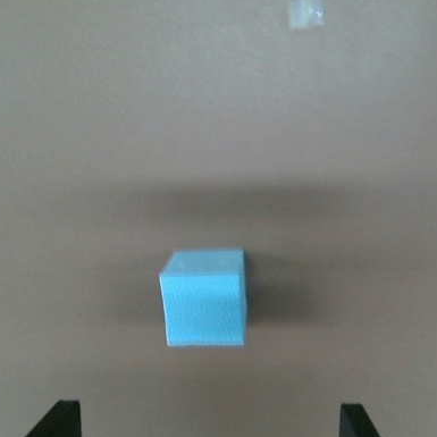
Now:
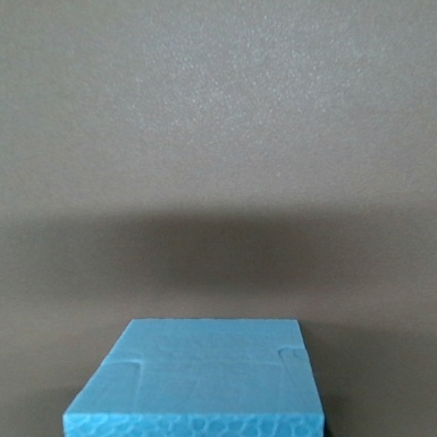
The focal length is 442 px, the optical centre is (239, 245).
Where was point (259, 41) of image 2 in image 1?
[246, 139]
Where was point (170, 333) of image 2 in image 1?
[203, 253]
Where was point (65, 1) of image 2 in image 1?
[170, 118]
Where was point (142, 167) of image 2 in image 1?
[196, 185]
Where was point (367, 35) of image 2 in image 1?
[289, 140]
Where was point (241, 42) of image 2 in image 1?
[239, 139]
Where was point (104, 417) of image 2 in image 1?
[184, 274]
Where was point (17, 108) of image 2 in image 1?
[147, 157]
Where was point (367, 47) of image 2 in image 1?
[289, 144]
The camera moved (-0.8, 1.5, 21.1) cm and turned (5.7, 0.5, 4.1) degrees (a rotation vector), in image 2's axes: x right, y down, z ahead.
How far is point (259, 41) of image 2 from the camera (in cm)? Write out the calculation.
Match in image 1: (246, 139)
Lens distortion: small
With the camera's turn undone = (246, 139) rotated by (-5.7, -0.5, -4.1) degrees = (236, 184)
Shift in y = 184 − 41 = 143 px
Pixels from centre = 184 − 245 = -61 px
Depth = (focal length × move down − pixels from centre × move ahead) ÷ shift = (442 × 1.5 − (-61) × 21.1) ÷ 143 = (663 − (-1287.1)) ÷ 143 = 1950.1 ÷ 143 = 13.6 cm
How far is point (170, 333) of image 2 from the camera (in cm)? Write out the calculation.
Match in image 1: (203, 253)
Lens distortion: small
With the camera's turn undone = (203, 253) rotated by (-5.7, -0.5, -4.1) degrees = (201, 300)
Shift in y = 300 − 333 = -33 px
Pixels from centre = 300 − 245 = 55 px
Depth = (focal length × move down − pixels from centre × move ahead) ÷ shift = (442 × 1.5 − 55 × 21.1) ÷ (-33) = (663 − 1160.5) ÷ (-33) = -497.5 ÷ (-33) = 15.1 cm
